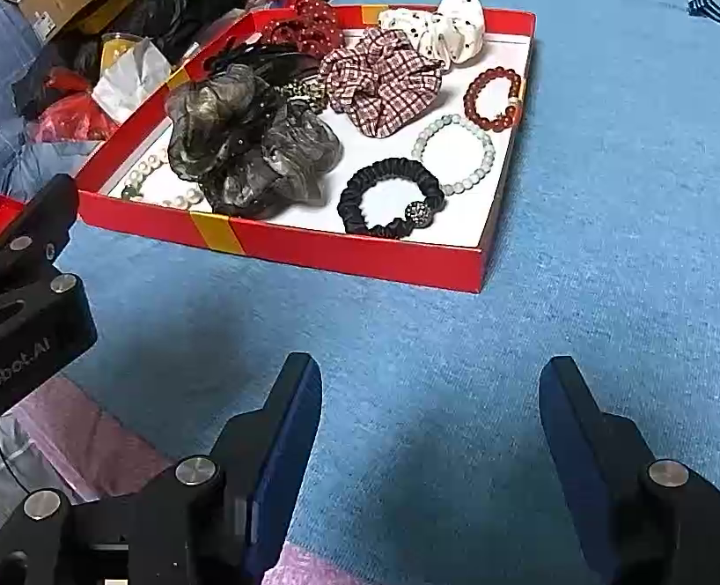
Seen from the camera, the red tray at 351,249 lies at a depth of 25.6 cm.
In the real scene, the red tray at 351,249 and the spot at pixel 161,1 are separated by 101.1 cm, point to point.
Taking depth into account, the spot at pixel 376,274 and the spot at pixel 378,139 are 11.0 cm apart.
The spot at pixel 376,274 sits 26.4 cm from the camera.
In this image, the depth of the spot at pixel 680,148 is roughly 28.6 cm.
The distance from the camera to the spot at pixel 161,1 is 96.8 cm.
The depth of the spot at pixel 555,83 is 35.5 cm.
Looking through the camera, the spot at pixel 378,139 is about 33.1 cm away.
